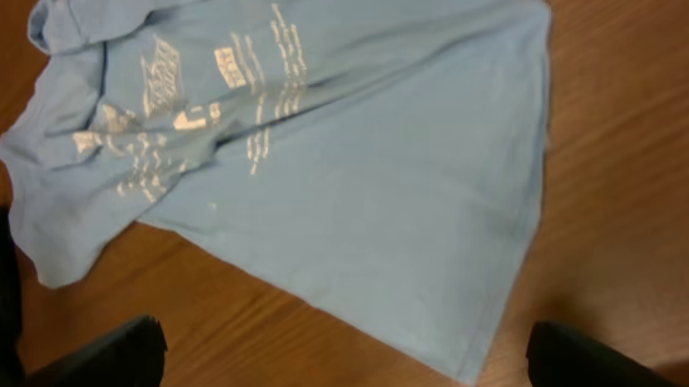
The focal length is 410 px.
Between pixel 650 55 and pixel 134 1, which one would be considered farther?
pixel 134 1

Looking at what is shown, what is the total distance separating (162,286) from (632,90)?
0.498m

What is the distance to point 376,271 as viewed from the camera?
38.1cm

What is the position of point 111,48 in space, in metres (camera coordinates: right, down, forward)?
(-0.265, -0.165, 0.462)

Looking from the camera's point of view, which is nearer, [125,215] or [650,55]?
[650,55]

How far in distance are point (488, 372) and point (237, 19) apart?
0.400 meters

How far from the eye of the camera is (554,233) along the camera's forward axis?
320mm

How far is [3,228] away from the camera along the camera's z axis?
578 millimetres

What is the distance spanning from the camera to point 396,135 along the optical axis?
35.5 cm

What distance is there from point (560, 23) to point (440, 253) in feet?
0.661

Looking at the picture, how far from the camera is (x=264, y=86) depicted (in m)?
0.396

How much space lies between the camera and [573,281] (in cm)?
32.0

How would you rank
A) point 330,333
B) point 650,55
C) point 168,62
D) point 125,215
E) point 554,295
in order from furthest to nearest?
1. point 125,215
2. point 168,62
3. point 330,333
4. point 554,295
5. point 650,55

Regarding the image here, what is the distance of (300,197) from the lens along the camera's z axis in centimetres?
39.9

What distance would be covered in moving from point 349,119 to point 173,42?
215 millimetres

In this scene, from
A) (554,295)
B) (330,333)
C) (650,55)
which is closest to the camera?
(650,55)

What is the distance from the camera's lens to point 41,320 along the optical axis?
58.1 centimetres

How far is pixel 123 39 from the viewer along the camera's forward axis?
1.491 ft

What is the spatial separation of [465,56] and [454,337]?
9.40 inches

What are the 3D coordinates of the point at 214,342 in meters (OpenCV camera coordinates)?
(-0.147, 0.168, 0.466)

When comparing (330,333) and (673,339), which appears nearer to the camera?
(673,339)

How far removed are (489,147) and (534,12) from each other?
10.5 cm

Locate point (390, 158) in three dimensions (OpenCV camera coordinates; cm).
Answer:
(4.0, -3.1, 36.0)
